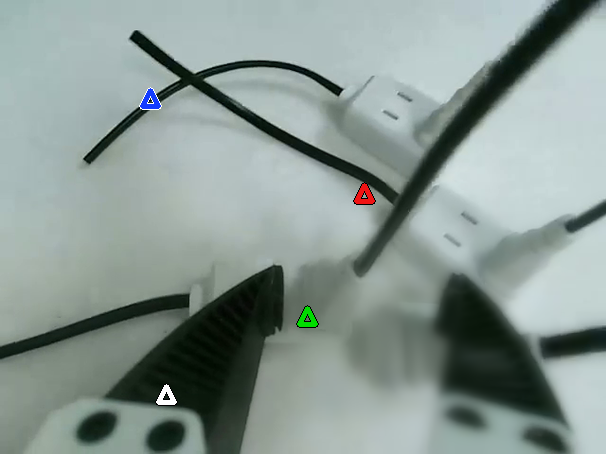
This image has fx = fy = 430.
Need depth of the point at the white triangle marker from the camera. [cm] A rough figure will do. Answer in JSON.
{"answer_cm": 8}
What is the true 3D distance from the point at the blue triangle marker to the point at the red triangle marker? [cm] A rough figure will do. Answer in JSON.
{"answer_cm": 10}
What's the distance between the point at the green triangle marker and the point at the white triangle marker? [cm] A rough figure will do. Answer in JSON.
{"answer_cm": 9}
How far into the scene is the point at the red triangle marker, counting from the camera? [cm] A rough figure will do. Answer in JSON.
{"answer_cm": 19}
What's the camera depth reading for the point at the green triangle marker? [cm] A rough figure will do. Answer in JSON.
{"answer_cm": 16}
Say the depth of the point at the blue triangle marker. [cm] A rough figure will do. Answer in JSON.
{"answer_cm": 19}
